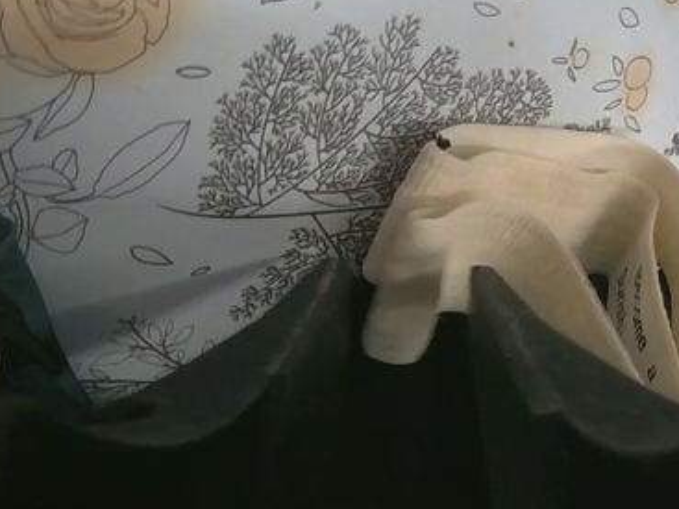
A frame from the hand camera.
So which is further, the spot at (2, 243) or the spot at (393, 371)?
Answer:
The spot at (393, 371)
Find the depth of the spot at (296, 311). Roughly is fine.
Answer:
Roughly 0.11 m
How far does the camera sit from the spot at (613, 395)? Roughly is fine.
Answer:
Roughly 0.08 m
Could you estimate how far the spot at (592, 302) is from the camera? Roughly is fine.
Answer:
Roughly 0.15 m
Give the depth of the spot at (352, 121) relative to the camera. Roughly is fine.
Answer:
Roughly 0.15 m
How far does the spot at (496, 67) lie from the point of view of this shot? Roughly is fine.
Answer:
Roughly 0.16 m
